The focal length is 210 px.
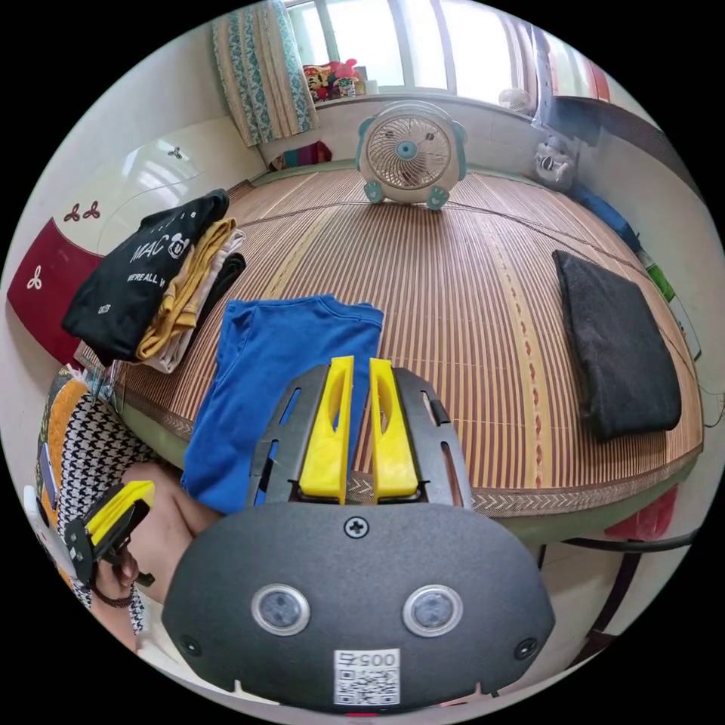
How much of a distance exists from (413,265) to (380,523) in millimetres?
395

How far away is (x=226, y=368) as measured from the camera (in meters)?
0.271

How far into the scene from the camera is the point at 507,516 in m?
0.167

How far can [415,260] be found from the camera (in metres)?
0.362

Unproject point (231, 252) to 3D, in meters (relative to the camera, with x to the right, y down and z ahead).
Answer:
(-0.302, -0.263, 0.381)

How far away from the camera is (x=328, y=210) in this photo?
1.717 feet

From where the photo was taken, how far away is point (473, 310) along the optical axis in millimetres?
293

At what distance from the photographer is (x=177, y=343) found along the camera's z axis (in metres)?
0.286

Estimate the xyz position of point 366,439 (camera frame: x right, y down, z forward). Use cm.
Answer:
(0.1, 7.8, 22.9)

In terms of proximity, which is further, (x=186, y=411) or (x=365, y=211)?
(x=365, y=211)

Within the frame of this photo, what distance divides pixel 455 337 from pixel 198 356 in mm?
435

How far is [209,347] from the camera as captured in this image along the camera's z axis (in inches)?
12.78

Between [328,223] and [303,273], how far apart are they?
0.212 meters

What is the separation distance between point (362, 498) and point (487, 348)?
0.801ft

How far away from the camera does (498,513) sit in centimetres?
17.2

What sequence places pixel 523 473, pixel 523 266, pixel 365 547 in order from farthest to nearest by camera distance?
1. pixel 523 266
2. pixel 523 473
3. pixel 365 547

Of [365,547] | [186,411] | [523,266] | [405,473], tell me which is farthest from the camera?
[523,266]

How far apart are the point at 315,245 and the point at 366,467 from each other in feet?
1.481

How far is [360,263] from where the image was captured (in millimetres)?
370

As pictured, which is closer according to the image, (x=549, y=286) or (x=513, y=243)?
(x=549, y=286)

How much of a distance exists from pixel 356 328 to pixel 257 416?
17.4 cm

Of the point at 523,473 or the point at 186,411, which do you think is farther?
the point at 186,411

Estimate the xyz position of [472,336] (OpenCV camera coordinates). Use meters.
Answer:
(0.149, -0.046, 0.272)
